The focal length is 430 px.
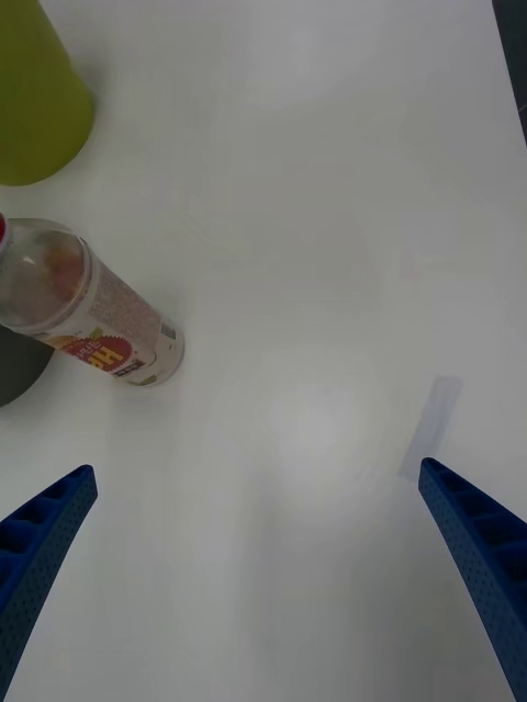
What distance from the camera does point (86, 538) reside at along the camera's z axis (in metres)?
0.353

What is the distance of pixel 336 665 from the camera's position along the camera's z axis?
0.289 m

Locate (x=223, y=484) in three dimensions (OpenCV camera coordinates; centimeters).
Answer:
(-3.0, 10.3, 34.0)

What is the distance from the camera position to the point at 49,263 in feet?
0.747

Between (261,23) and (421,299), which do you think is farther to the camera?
(261,23)

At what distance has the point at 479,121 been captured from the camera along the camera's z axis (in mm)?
382

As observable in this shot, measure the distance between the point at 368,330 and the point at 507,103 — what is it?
24.8 cm

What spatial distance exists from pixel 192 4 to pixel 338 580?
0.620 m

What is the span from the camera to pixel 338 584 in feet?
0.992

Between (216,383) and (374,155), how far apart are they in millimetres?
252

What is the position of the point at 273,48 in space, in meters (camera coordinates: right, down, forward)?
(0.013, -0.325, 0.456)

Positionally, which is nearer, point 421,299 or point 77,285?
point 77,285

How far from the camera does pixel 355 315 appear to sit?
0.354 m

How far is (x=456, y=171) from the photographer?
37.1 centimetres

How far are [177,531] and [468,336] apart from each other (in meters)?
0.272

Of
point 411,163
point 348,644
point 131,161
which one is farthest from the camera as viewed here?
point 131,161

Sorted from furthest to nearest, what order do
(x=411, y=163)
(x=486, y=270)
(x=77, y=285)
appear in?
(x=411, y=163) > (x=486, y=270) > (x=77, y=285)

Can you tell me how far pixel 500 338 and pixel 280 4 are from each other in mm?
434

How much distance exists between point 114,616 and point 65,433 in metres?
0.156

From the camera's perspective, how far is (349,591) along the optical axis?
300 mm

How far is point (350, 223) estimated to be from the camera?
37.8cm

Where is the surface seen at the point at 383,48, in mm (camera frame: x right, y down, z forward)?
(122, -304, 427)

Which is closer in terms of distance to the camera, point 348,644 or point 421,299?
point 348,644
